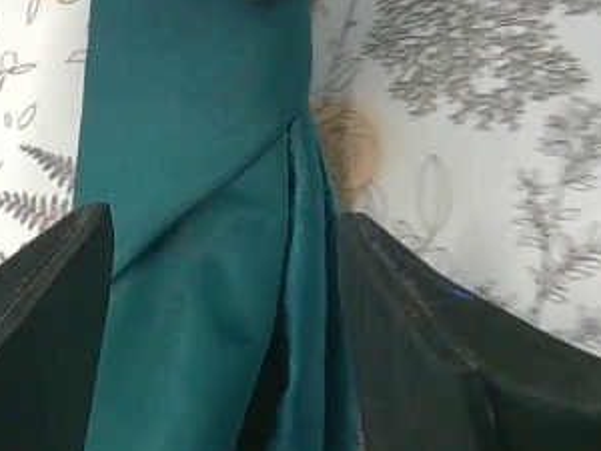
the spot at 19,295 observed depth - 9.6 cm
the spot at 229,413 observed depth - 20.4 cm
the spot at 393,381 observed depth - 10.1 cm
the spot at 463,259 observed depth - 21.8 cm
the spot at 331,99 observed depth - 22.6 cm
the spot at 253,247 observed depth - 20.5 cm
